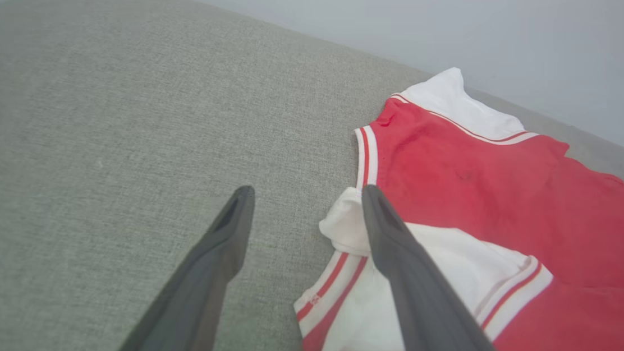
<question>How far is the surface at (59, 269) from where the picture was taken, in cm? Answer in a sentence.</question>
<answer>The surface at (59, 269) is at a depth of 13.3 centimeters.</answer>
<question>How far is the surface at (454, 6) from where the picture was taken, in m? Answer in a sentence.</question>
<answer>The camera is separated from the surface at (454, 6) by 0.444 meters.</answer>
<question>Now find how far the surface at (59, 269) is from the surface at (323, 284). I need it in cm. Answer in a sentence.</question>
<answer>The 3D distance between the surface at (323, 284) and the surface at (59, 269) comes to 13.4 centimeters.</answer>
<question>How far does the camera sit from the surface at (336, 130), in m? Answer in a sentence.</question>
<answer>In camera coordinates, the surface at (336, 130) has a depth of 0.237 meters.</answer>
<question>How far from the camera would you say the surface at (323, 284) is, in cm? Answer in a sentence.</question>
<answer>Relative to the camera, the surface at (323, 284) sits at a depth of 15.5 centimeters.</answer>
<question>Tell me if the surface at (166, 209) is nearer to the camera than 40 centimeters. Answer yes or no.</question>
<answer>Yes</answer>
